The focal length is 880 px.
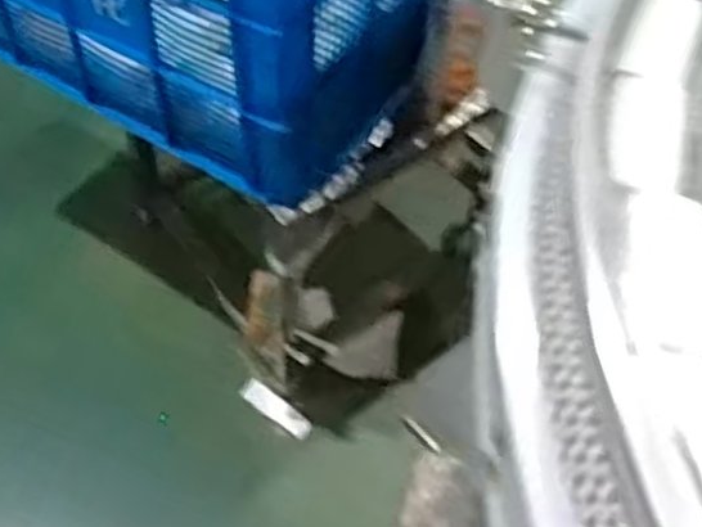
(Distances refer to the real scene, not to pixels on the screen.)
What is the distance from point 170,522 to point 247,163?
0.685 m

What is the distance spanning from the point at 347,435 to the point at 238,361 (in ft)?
0.731

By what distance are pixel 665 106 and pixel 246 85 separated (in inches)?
19.39

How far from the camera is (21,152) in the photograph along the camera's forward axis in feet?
5.553

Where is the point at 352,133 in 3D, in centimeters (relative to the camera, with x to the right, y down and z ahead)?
(0.1, -18.8, 126.3)

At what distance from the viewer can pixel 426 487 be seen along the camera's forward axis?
1.502 meters

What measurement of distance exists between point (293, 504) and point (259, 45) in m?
0.836

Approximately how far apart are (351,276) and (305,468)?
1.118ft

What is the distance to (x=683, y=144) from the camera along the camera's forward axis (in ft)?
2.467

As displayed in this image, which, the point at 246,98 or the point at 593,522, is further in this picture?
the point at 246,98

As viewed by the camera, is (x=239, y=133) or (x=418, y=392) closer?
(x=239, y=133)

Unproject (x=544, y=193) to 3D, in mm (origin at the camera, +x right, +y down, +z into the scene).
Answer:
(155, -61, 755)

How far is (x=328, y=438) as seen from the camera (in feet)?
5.112

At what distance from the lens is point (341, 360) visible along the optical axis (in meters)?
1.603

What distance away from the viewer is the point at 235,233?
5.742 feet

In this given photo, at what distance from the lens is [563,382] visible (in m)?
0.663

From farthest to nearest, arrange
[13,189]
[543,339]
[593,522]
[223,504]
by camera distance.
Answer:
[13,189]
[223,504]
[543,339]
[593,522]

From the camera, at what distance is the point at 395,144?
130.1 centimetres

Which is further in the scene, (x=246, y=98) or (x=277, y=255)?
(x=277, y=255)

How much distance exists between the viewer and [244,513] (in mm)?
1542

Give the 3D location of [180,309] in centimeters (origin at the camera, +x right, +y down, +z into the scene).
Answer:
(-31.3, 8.2, 160.8)

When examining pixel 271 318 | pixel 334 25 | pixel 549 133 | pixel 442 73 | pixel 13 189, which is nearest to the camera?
pixel 549 133

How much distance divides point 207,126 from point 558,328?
0.647 m
